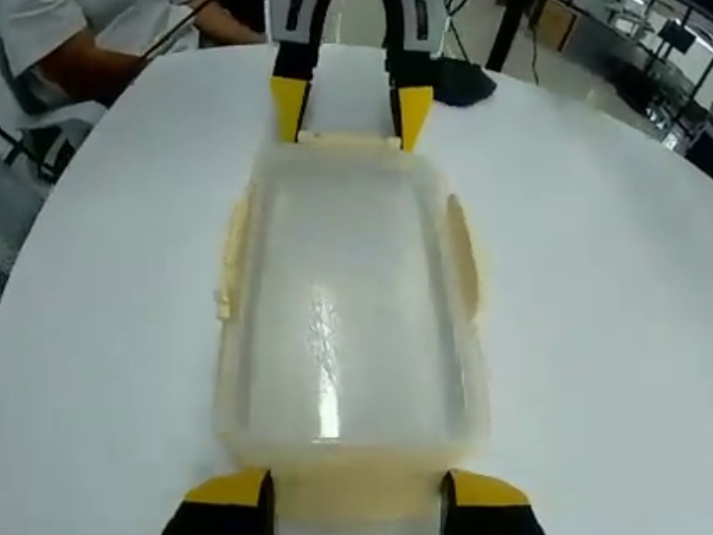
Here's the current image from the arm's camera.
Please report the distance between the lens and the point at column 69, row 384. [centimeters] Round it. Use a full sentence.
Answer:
The point at column 69, row 384 appears at a camera distance of 13 cm.
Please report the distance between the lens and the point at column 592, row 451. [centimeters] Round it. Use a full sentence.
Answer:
The point at column 592, row 451 appears at a camera distance of 15 cm.
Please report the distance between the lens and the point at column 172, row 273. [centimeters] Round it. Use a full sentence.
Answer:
The point at column 172, row 273 appears at a camera distance of 18 cm.
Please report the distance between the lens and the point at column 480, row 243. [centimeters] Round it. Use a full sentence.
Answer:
The point at column 480, row 243 appears at a camera distance of 22 cm.
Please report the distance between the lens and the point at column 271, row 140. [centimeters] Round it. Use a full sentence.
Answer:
The point at column 271, row 140 appears at a camera distance of 25 cm.
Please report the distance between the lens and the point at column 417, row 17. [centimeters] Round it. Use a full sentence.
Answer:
The point at column 417, row 17 appears at a camera distance of 17 cm.
